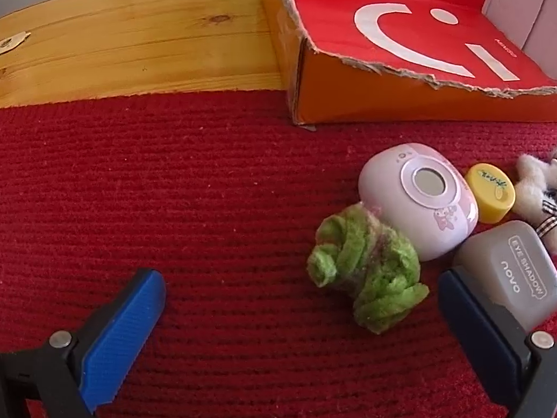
- the green toy located at (366, 275) width: 1.1 inches
